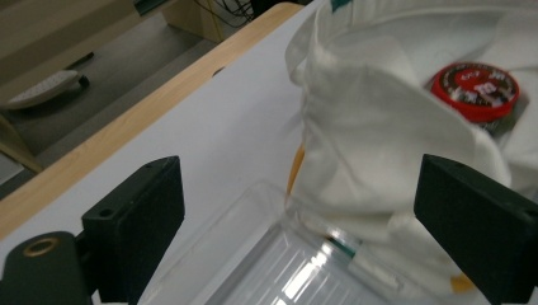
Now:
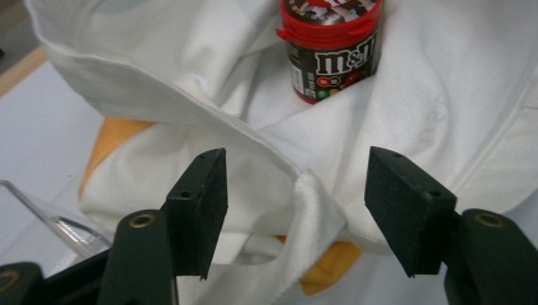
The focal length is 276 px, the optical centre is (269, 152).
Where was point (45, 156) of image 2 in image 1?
[210, 160]
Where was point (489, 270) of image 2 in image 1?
on the gripper
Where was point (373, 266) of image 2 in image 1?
hidden
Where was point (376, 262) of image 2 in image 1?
hidden
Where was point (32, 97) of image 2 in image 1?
[190, 112]
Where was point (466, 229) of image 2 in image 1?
on the gripper
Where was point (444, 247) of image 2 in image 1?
on the gripper
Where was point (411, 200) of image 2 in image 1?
on the gripper
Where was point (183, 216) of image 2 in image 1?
on the gripper
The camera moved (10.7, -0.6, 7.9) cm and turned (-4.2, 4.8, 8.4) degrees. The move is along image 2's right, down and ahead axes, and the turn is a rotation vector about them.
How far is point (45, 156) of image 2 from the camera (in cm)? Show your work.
In image 1: (210, 160)
Lens distortion: small
Corrected for the turn = (210, 160) rotated by (4.2, -4.8, -8.4) degrees = (186, 150)
Parallax in x = 186 − 45 = 141 px
Pixels from centre = 186 − 269 = -83 px
Depth = (focal length × move right − pixels from centre × move ahead) / parallax = (276 × 10.7 − (-83) × 7.9) / 141 = (2953.2 − (-655.7)) / 141 = 3608.9 / 141 = 25.6 cm
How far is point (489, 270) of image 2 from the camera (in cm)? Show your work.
In image 1: it moves with the camera, so can't triangulate
Depth ≈ 5.2 cm
